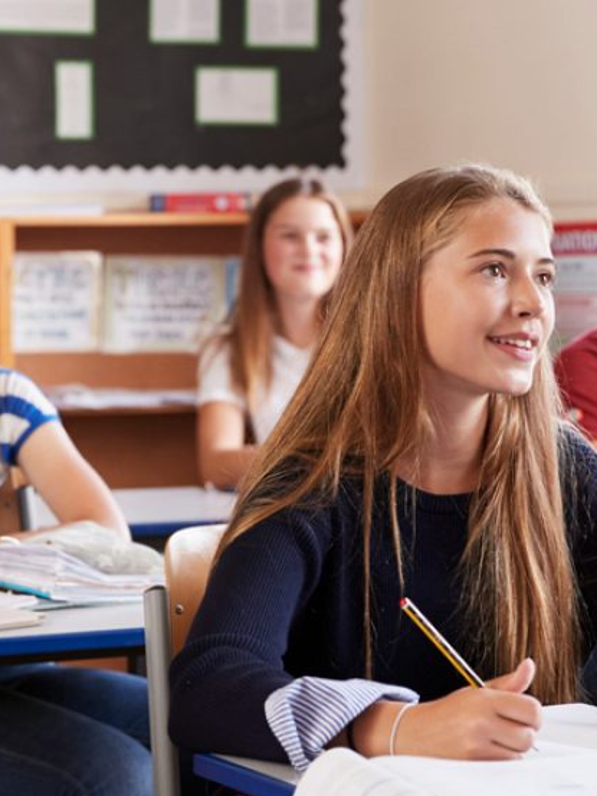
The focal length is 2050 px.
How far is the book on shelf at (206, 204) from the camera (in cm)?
547.3
